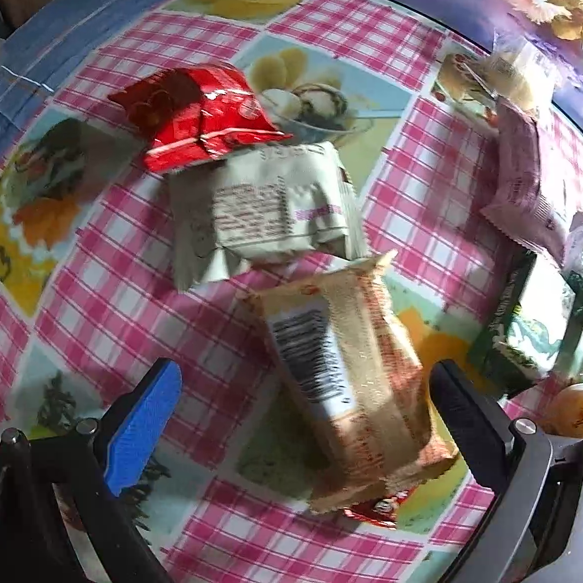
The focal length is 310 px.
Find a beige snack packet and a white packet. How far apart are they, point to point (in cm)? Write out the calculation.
Beige snack packet: pixel (355, 381), depth ≈ 9.6 cm
White packet: pixel (260, 211), depth ≈ 12.6 cm
Offset across the image ≈ 7.1 cm
Depth offset = 12.6 - 9.6 = 3.0 cm
Total distance = √(offset across the image² + depth offset²) = √(7.1² + 3.0²) = 7.7 cm
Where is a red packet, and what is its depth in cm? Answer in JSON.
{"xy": [198, 115], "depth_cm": 11.0}
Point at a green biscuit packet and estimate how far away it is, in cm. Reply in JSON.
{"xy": [526, 327], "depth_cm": 11.8}
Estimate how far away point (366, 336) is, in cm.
10.1
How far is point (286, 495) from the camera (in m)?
0.12
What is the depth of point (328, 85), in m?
0.17
